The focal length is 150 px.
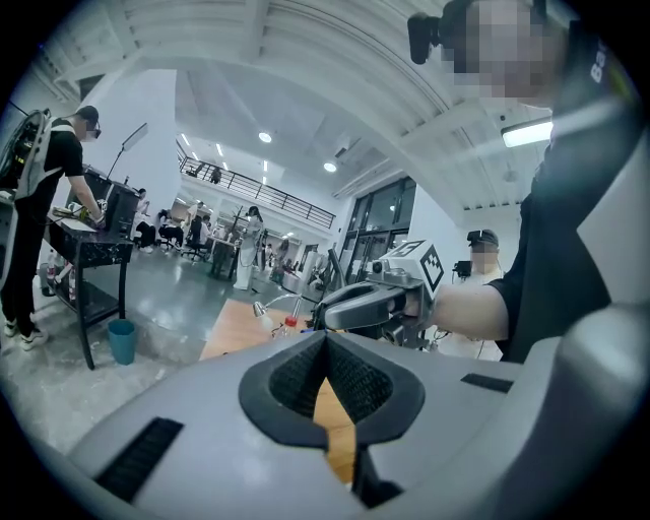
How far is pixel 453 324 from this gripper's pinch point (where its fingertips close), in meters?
0.23

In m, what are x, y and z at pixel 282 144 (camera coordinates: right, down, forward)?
(-1.512, -4.048, 4.603)

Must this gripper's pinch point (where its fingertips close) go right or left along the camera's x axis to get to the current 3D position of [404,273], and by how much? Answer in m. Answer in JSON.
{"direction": "right", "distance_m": 0.100}

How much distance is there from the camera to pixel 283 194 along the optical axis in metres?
5.28

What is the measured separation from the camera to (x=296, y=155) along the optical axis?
487.6cm

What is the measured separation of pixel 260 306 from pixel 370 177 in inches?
217.90

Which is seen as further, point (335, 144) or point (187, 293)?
point (335, 144)

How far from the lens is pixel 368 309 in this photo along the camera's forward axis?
0.545 feet

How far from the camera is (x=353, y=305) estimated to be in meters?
0.17

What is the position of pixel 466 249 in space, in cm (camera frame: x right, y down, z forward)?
(252.9, -16.7, 217.7)

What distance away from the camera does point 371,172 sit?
460.7 centimetres

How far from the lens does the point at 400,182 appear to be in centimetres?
434.9

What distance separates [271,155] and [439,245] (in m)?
5.71

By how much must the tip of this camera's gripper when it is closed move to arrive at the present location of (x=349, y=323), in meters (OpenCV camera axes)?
(0.020, 0.021, 0.056)

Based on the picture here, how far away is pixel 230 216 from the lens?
15.376 ft

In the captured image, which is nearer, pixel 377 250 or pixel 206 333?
pixel 206 333

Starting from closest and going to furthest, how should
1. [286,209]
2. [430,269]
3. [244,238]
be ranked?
1. [430,269]
2. [244,238]
3. [286,209]

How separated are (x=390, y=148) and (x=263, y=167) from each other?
5.08 meters

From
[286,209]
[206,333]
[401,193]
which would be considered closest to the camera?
[206,333]

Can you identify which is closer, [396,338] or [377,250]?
[396,338]

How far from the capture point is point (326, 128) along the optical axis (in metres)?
3.76

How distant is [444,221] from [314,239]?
437.9 cm

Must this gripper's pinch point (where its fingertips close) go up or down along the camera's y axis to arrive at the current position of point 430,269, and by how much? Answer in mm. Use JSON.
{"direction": "up", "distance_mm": 38}

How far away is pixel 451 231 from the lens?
2.49 m

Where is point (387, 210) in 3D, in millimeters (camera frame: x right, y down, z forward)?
(1999, -1552, 4639)

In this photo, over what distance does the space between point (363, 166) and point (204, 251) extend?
574.4 centimetres

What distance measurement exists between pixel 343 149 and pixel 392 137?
369.3cm
